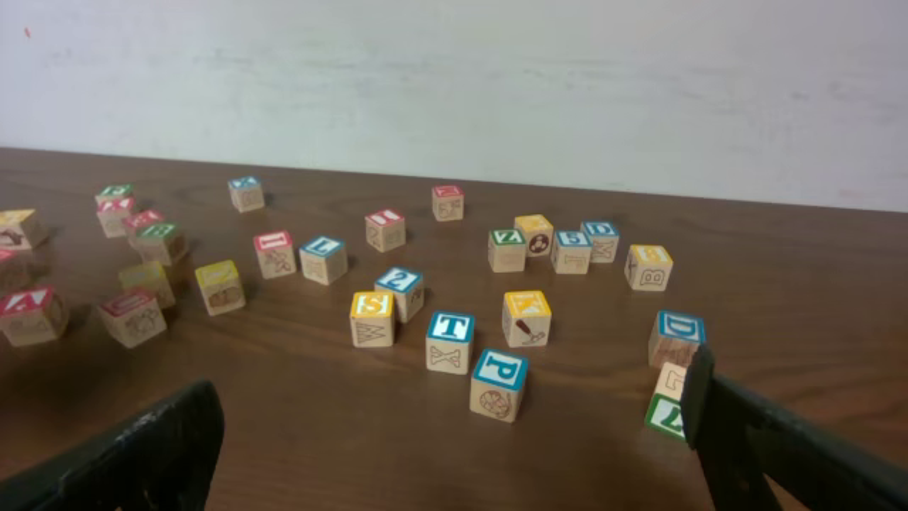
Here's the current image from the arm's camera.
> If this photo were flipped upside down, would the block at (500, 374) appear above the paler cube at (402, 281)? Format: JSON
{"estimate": "yes"}
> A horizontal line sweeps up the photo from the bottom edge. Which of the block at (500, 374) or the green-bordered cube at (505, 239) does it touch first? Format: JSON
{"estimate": "the block"}
